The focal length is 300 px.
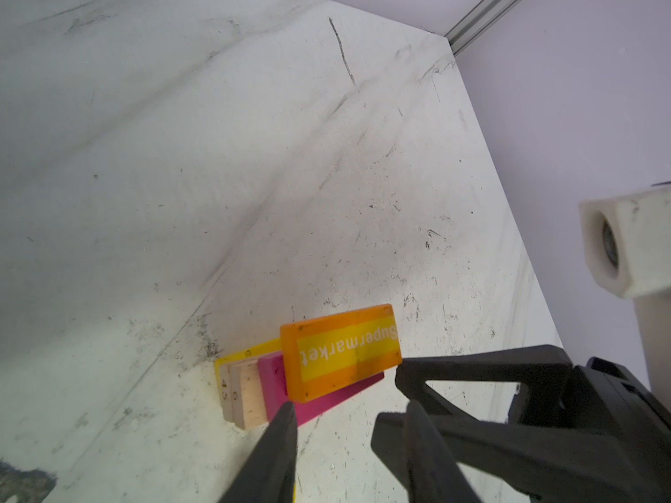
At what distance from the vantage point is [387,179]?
311mm

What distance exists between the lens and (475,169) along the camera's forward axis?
1.441 feet

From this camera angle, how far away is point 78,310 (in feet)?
0.50

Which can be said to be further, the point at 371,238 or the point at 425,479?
the point at 371,238

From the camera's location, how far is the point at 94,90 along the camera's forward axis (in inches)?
6.99

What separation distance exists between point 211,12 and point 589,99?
20.30 inches

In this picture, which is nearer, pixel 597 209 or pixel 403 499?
pixel 597 209

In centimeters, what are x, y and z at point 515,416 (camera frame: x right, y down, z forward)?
(8.7, 7.5, 13.9)

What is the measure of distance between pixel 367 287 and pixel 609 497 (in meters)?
0.20

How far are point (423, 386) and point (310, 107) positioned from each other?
0.23 meters

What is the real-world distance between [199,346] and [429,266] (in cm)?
23.2

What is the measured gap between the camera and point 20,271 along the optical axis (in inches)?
5.71

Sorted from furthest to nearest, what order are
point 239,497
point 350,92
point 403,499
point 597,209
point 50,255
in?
point 350,92 → point 403,499 → point 50,255 → point 597,209 → point 239,497

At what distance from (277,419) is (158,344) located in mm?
114

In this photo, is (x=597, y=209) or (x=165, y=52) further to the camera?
(x=165, y=52)

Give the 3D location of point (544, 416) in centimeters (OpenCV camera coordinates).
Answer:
(9.7, 7.1, 13.2)

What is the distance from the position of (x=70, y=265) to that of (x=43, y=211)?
2.7cm

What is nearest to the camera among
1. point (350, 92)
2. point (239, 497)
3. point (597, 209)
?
point (239, 497)

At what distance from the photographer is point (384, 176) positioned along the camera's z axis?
12.19 inches

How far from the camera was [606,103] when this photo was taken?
0.41m

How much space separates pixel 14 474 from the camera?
0.13 meters

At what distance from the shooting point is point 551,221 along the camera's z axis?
0.49 metres

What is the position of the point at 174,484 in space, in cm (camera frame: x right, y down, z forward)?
(-8.2, 11.1, 15.8)
